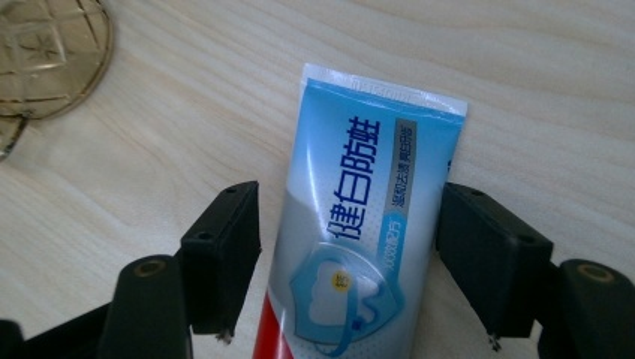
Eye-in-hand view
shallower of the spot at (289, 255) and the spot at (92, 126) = The spot at (289, 255)
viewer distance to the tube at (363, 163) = 4 inches
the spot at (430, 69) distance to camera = 5 inches
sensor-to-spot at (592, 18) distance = 5 inches
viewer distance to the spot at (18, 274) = 5 inches
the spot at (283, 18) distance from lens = 5 inches
